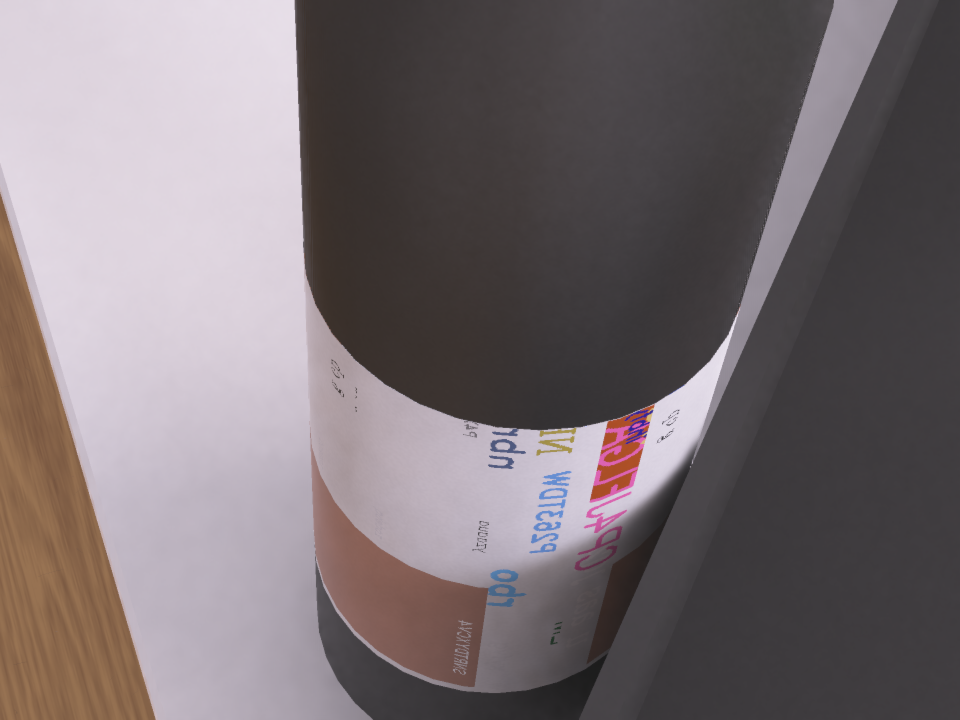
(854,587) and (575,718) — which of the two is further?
(854,587)

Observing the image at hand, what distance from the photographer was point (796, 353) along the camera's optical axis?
20.07 inches

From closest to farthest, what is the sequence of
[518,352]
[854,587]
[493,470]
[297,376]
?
1. [518,352]
2. [493,470]
3. [854,587]
4. [297,376]

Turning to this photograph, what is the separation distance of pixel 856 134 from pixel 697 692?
152 mm

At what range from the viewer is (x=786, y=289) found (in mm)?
373

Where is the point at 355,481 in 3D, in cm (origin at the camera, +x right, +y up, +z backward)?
(-2.6, -2.5, -34.6)

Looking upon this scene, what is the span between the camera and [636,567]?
0.374m

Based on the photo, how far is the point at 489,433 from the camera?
307 mm

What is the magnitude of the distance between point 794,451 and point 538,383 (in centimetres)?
21.4

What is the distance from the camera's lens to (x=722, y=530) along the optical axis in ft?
1.546

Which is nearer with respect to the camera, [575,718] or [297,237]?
[575,718]

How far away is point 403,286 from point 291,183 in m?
0.267

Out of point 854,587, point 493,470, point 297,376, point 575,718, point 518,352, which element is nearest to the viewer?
point 518,352

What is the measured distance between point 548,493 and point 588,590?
49mm

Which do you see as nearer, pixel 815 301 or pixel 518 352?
pixel 518 352

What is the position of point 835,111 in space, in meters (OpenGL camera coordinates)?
(0.123, 0.086, -0.576)

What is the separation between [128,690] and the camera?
55.44 inches

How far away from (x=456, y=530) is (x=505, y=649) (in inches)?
2.08

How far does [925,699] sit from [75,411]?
0.829 feet

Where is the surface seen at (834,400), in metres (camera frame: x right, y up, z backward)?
(0.107, -0.012, -0.500)

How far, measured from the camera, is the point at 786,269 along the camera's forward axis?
377 millimetres

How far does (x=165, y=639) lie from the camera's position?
1.458 feet

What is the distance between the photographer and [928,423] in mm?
498
